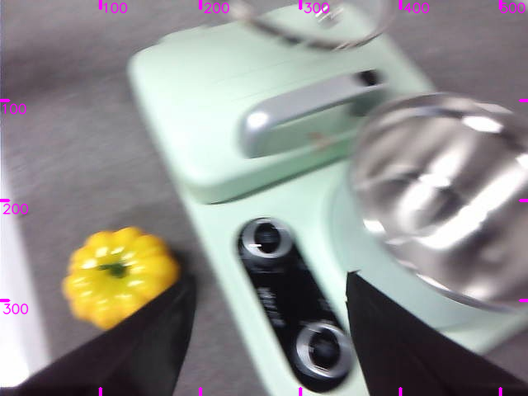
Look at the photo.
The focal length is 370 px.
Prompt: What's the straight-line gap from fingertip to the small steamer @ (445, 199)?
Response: approx. 21.9 centimeters

